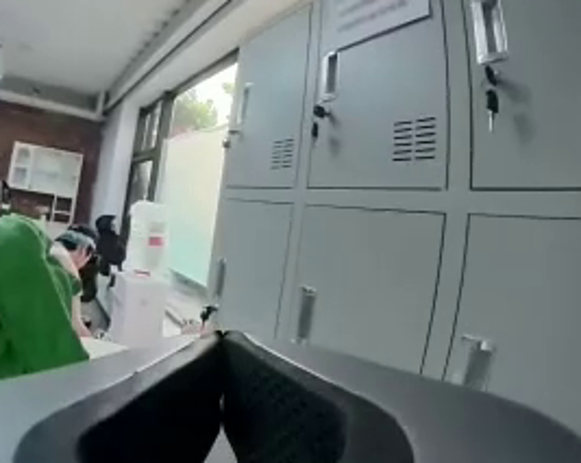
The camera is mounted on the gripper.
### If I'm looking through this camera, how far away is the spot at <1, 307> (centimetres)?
15.0

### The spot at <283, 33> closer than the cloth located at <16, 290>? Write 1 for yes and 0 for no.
0

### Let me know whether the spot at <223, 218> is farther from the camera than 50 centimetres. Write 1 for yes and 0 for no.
1

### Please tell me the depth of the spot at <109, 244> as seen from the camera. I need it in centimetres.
294.2

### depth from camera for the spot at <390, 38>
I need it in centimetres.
49.6

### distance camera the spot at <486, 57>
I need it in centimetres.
38.6

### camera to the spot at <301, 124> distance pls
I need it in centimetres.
65.1

